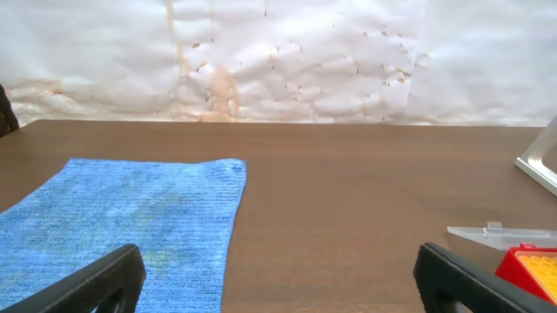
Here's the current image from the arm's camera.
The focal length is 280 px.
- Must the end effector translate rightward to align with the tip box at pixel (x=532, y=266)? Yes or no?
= Yes.
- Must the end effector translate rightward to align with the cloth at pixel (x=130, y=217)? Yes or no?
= No.
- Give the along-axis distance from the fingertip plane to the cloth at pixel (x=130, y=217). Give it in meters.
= 0.201
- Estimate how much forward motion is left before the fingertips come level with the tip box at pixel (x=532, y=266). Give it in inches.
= 4.6
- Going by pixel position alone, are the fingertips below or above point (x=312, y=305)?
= Above.
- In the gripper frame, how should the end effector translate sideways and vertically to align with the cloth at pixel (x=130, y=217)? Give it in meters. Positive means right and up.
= [-0.193, -0.153]
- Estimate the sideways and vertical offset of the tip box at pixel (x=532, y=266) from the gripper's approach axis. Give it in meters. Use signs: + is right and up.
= [0.217, -0.118]
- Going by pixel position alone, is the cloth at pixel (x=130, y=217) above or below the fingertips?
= Above.
